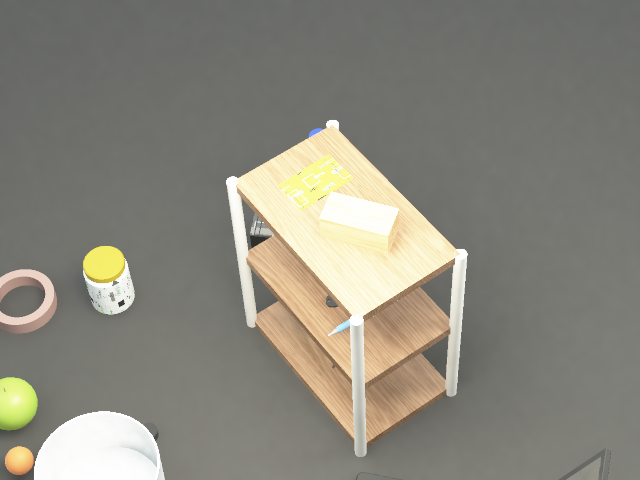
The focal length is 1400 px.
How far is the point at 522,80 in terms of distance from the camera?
240.3cm

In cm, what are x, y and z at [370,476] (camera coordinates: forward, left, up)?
(195.2, -7.1, -33.0)

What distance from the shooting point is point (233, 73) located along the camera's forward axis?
2439 mm

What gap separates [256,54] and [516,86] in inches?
18.04

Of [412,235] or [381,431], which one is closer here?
[412,235]

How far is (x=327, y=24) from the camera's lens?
8.209 ft

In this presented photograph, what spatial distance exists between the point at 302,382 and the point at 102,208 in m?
0.47

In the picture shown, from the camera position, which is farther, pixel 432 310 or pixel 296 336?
pixel 296 336

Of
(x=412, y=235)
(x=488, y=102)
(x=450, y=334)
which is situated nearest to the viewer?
(x=412, y=235)

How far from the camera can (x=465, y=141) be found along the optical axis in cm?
232.6

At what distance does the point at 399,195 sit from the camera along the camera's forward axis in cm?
182.9

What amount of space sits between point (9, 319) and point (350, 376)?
0.58 metres

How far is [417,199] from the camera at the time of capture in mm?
2257

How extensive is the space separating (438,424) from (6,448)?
62.3 centimetres

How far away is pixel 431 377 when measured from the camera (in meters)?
2.04

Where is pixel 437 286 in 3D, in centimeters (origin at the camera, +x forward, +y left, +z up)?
(215.4, -18.1, -7.2)

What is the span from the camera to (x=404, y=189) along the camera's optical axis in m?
2.27

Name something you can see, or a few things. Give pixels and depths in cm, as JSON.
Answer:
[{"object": "card", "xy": [315, 182], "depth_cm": 184.6}, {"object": "ball", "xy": [19, 460], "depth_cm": 196.0}]
